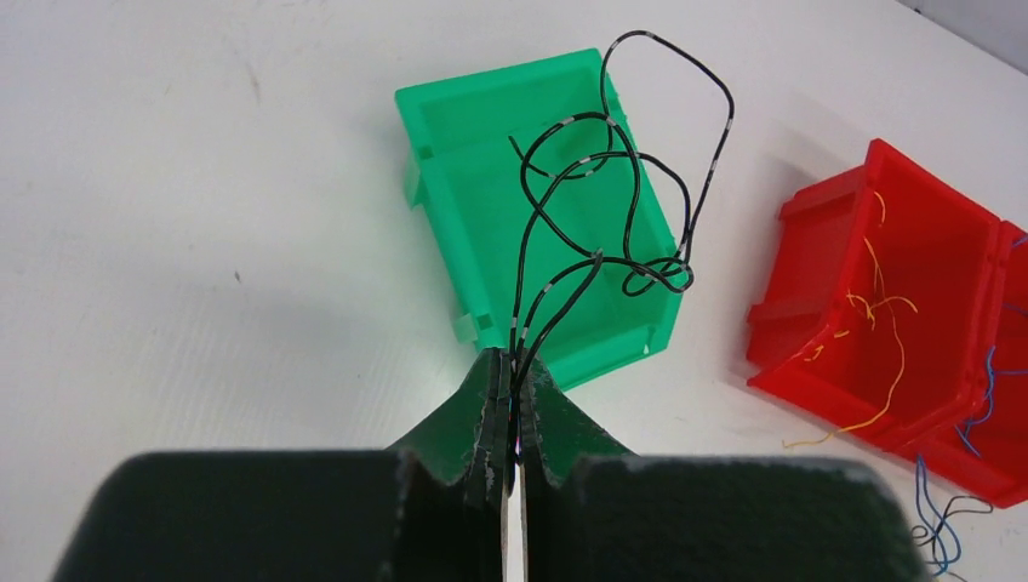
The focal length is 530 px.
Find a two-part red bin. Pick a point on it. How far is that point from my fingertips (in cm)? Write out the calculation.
Where the fingertips would meet: pixel (515, 362), depth: about 14.9 cm
Two-part red bin: pixel (818, 340), depth: about 31.9 cm
Forward = object depth - fingertip depth = 31.9 - 14.9 = 17.0 cm
Right of the fingertips: about 18.4 cm
Down from the fingertips: about 0.8 cm
Distance = sqrt(forward^2 + right^2 + down^2) = sqrt(17.0^2 + 18.4^2 + 0.8^2) = 25.1 cm
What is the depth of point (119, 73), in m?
0.295
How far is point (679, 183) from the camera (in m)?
0.377
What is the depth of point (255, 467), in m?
0.033
